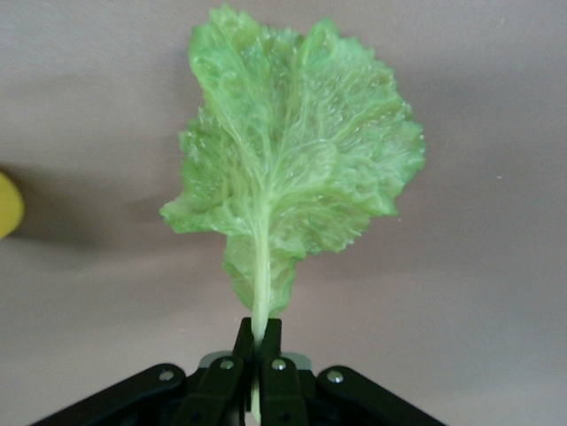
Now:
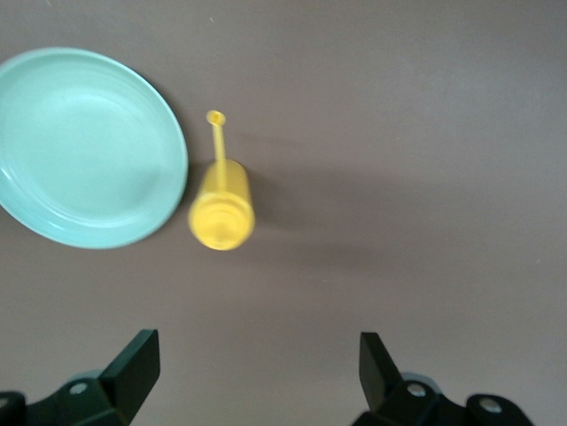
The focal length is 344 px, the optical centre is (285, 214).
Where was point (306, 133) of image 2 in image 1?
[75, 45]
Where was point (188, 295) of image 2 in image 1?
[53, 391]
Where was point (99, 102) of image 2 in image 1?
out of view
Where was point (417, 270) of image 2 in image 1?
[449, 254]
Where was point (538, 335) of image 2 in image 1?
out of view
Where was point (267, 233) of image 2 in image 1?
[119, 269]
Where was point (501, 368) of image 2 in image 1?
out of view
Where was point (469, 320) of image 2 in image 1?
out of view
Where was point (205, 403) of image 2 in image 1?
out of view
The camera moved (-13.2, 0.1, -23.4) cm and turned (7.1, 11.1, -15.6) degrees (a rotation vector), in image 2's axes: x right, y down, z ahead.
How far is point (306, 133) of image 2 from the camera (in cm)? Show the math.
Same point in image 1: (75, 45)
Lens distortion: small
Without the rotation = (75, 45) rotated by (-7.1, -11.1, 15.6) degrees = (44, 15)
Shift in x = 44 - 306 = -262 px
Pixels from centre = 44 - 285 = -241 px
Depth = (focal length * move right - pixels from centre * move ahead) / shift = (344 * (-13.2) - (-241) * (-23.4)) / (-262) = (-4540.8 - 5639.4) / (-262) = -10180.2 / (-262) = 38.9 cm
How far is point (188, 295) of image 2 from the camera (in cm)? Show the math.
Same point in image 1: (53, 391)
Lens distortion: small
Without the rotation = (53, 391) rotated by (-7.1, -11.1, 15.6) degrees = (-144, 390)
Shift in x = -144 - 188 = -332 px
Pixels from centre = -144 - 285 = -429 px
Depth = (focal length * move right - pixels from centre * move ahead) / shift = (344 * (-13.2) - (-429) * (-23.4)) / (-332) = (-4540.8 - 10038.6) / (-332) = -14579.4 / (-332) = 43.9 cm
